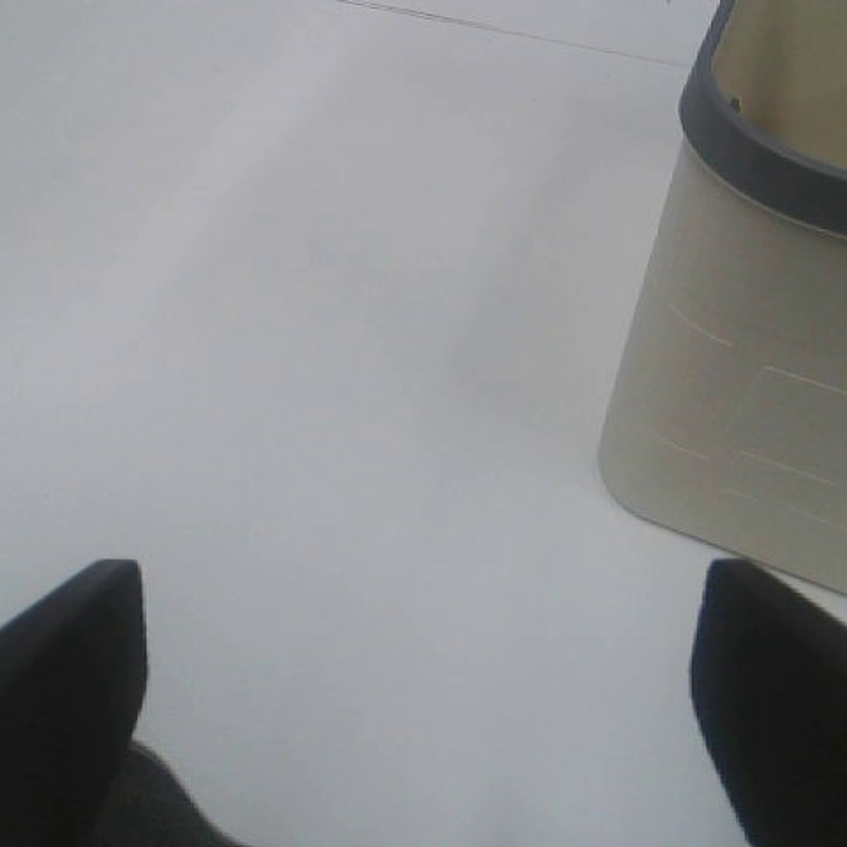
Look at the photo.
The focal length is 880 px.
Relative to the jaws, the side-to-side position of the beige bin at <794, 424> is 14.2 cm right.
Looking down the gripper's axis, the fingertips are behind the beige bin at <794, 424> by 19.8 cm.
